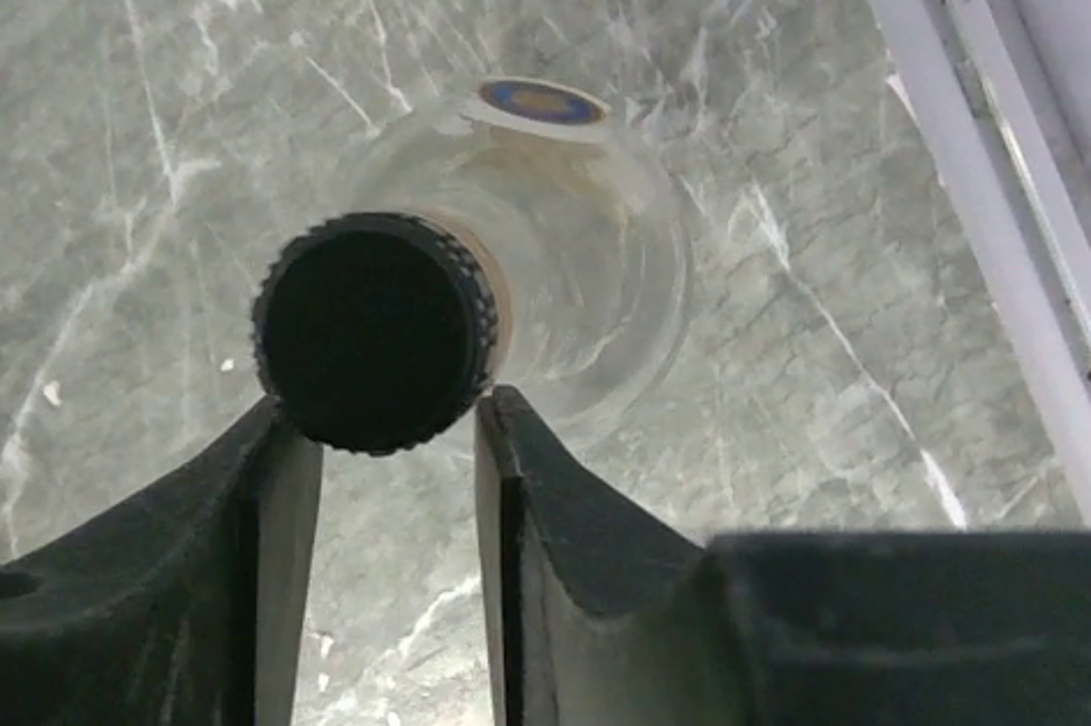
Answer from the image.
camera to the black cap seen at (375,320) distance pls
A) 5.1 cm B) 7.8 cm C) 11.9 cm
C)
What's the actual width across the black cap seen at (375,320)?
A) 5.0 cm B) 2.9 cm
B)
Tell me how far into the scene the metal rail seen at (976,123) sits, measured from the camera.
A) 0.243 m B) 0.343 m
B)
